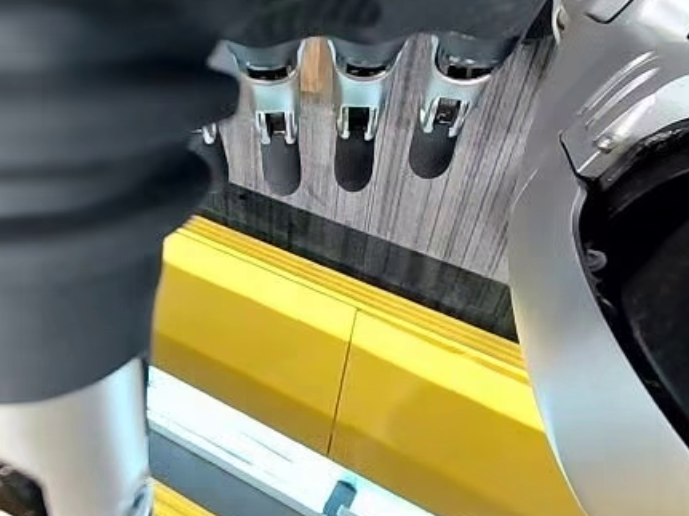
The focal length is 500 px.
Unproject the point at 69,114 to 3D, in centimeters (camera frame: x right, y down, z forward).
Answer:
(-2.5, -1.3, 4.5)

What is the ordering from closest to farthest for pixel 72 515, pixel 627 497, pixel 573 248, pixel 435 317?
pixel 72 515
pixel 627 497
pixel 573 248
pixel 435 317

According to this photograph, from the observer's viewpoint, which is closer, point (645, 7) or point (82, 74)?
point (82, 74)

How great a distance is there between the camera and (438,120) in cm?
14.9

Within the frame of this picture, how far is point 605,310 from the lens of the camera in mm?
149

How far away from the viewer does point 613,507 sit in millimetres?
140

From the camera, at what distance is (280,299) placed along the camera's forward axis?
2.500ft

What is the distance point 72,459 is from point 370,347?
2.240 ft

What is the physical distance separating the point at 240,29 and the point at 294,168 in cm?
12.0

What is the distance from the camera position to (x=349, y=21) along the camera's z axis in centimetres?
7.9

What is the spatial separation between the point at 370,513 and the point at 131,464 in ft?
3.492

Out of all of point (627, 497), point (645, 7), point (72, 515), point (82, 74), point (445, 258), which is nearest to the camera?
point (82, 74)

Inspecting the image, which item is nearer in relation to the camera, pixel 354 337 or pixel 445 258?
pixel 354 337

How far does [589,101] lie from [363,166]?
0.098 meters

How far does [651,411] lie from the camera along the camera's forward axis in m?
0.127

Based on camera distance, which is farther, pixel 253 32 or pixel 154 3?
pixel 253 32

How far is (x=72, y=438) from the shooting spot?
0.062 m

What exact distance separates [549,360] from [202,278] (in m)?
0.715

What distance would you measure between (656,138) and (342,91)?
0.107 m

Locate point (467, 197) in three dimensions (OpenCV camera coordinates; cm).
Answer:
(18.2, -8.9, 75.6)

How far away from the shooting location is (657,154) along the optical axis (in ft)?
0.560

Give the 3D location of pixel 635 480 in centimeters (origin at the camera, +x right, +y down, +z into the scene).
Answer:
(7.4, 5.7, 13.3)

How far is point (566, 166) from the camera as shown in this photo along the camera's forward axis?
0.628 feet
